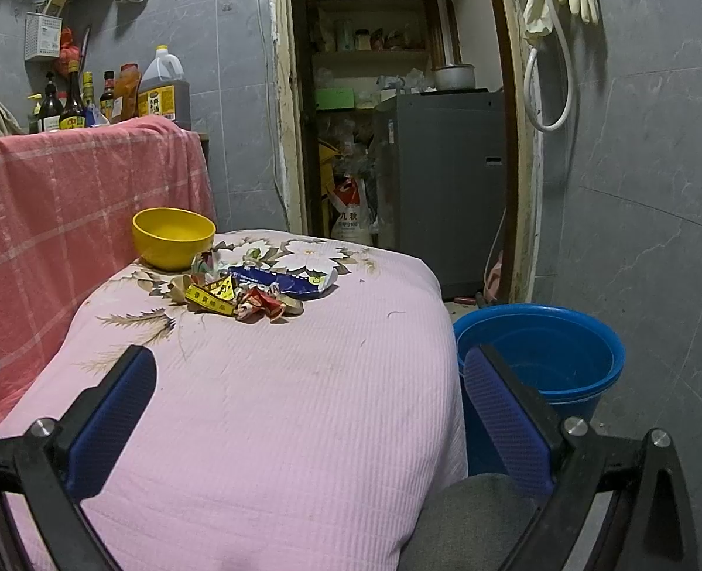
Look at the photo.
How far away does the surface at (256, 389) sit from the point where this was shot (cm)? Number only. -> 28.7
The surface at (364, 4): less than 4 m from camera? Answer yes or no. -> yes
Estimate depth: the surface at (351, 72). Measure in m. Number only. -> 2.000
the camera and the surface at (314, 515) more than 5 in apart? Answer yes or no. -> yes
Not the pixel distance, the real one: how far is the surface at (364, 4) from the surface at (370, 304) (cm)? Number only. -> 219.1
